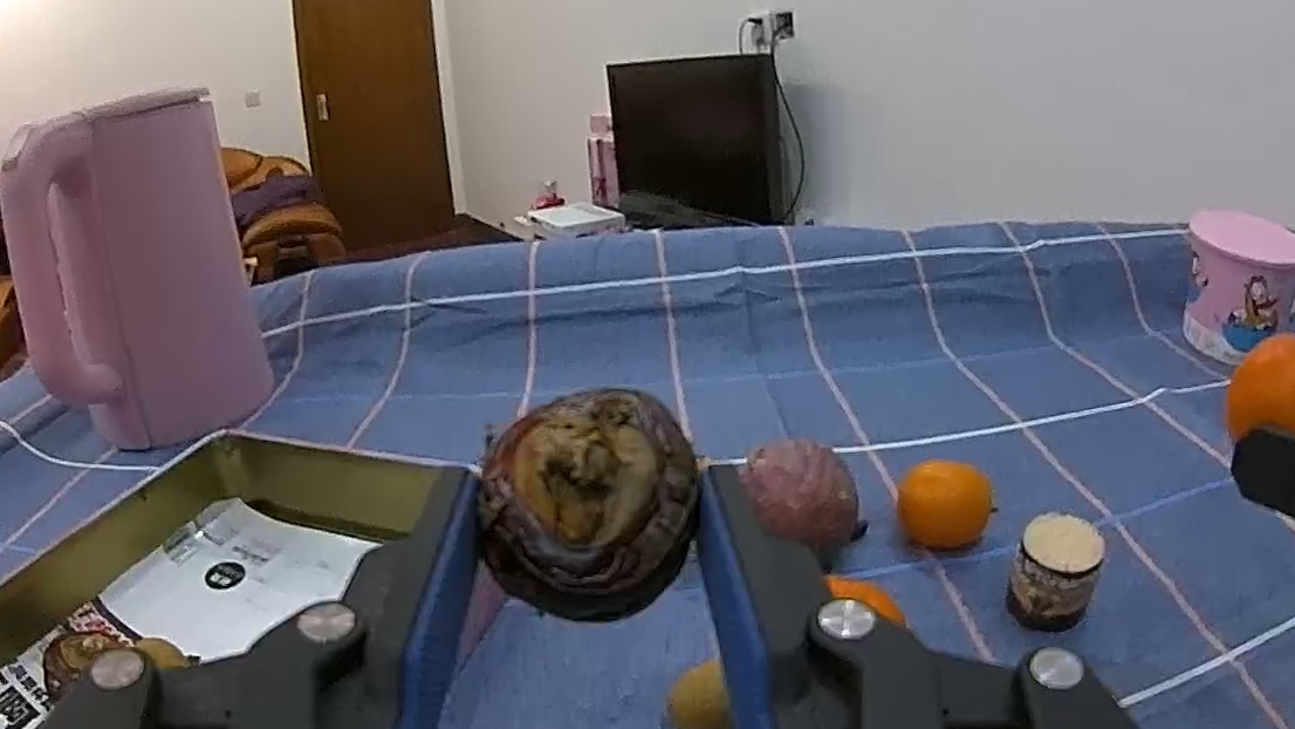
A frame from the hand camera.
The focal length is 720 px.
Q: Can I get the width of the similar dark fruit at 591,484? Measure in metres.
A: 0.034 m
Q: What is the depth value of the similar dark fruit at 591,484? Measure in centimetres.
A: 10.9 cm
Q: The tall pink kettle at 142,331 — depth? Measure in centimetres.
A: 37.2 cm
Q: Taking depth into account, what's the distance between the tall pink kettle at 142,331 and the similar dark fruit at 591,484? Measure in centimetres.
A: 37.6 cm
